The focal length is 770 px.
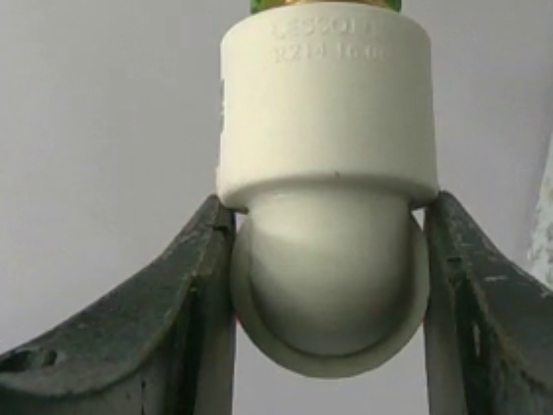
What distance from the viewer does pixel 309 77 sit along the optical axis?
0.12 meters

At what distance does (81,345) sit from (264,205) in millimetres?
49

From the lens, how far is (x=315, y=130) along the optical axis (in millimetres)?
121

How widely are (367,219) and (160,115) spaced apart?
57.7cm

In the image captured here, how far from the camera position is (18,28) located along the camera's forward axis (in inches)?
26.25

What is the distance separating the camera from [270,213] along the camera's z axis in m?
0.12

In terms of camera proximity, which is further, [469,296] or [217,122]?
[217,122]

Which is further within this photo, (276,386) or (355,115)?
(276,386)

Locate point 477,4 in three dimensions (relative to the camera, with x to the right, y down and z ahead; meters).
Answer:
(0.193, -0.194, 0.712)

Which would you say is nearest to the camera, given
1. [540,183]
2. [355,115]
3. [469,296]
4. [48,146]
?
[469,296]

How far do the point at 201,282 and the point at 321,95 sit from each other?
0.04 metres

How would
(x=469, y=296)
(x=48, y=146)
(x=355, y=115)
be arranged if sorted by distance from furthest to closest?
(x=48, y=146), (x=355, y=115), (x=469, y=296)

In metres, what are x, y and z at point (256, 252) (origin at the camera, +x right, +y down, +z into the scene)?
(-0.003, 0.007, 0.126)

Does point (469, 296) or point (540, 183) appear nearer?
point (469, 296)

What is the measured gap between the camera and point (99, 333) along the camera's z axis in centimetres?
8.7

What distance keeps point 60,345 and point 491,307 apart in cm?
4.8

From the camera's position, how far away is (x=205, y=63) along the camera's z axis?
2.244ft

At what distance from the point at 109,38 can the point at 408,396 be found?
415 mm

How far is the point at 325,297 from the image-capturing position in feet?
0.39

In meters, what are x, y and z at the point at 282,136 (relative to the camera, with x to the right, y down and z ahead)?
(0.001, -0.011, 0.123)

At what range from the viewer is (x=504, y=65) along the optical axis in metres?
0.72

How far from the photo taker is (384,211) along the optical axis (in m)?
0.12

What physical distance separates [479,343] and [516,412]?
0.02 m
